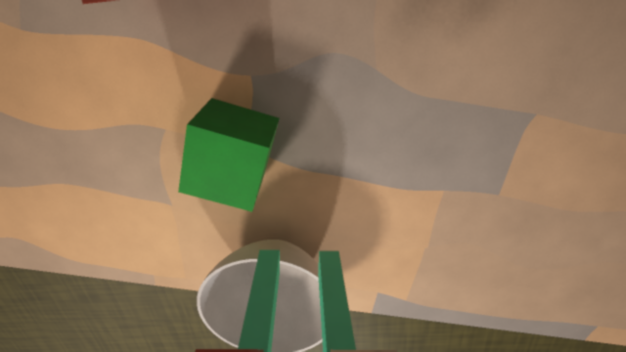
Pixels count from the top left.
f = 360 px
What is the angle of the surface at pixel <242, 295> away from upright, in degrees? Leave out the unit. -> 33
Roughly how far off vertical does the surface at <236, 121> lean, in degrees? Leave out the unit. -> 0
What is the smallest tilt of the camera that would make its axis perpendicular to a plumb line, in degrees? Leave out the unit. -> 60
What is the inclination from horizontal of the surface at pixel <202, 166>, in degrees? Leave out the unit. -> 0
